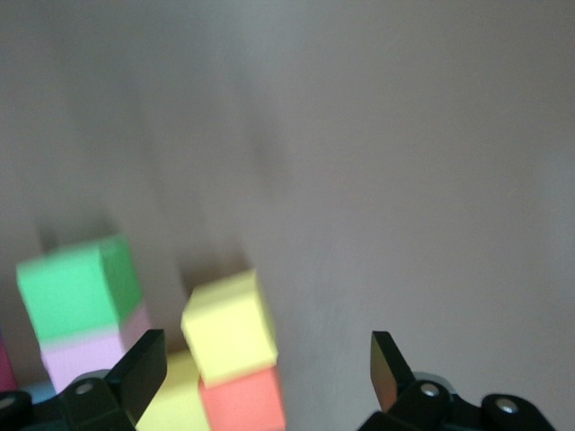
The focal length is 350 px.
> From where this photo was taken, how far away is the green block located at (76, 285) in centimetres?
25.8 centimeters.
> Say whether the spot at (261, 278) sits closer to the lens than the spot at (443, 417) does.
no
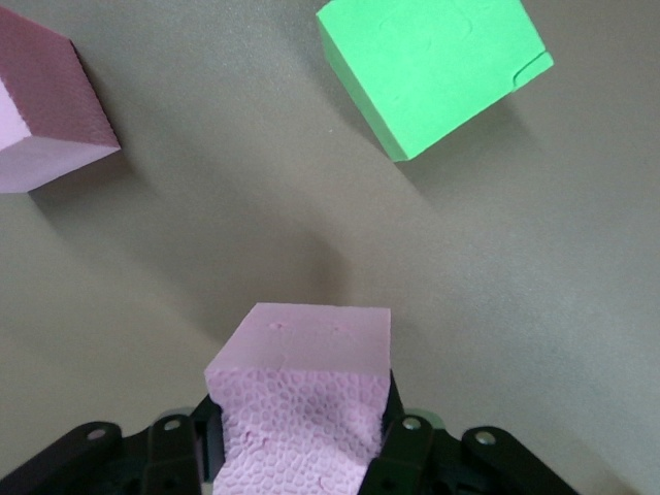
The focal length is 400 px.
> From where this photo was taken, how far away is the green block located at (432, 75) in centimetres?
14.2 centimeters.
> Say whether the spot at (340, 338) sits closer to the lens than the spot at (285, 84) does.
yes
